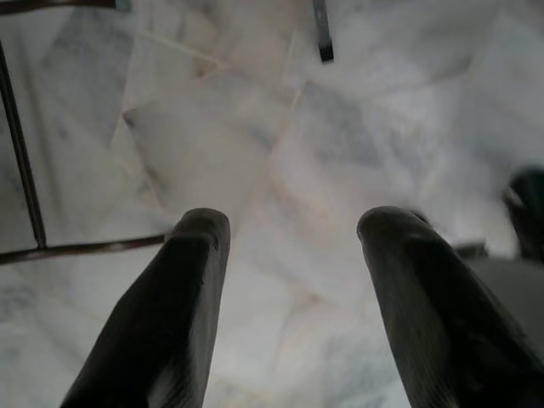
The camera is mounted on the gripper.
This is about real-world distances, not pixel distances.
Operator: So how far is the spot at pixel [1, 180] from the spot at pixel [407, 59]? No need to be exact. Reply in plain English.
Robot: 930 millimeters or so.
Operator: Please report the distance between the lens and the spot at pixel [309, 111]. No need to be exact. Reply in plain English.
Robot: I'd say 637 millimeters.
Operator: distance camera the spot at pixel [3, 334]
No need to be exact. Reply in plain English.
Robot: 847 millimeters from the camera.
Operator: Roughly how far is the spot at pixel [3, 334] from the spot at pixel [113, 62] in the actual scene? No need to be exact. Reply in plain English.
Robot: Best guess: 711 millimeters.
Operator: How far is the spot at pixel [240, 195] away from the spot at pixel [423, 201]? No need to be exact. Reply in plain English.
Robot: I'd say 335 millimeters.
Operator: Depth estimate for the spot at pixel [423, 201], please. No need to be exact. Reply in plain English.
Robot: Somewhere near 609 millimeters.
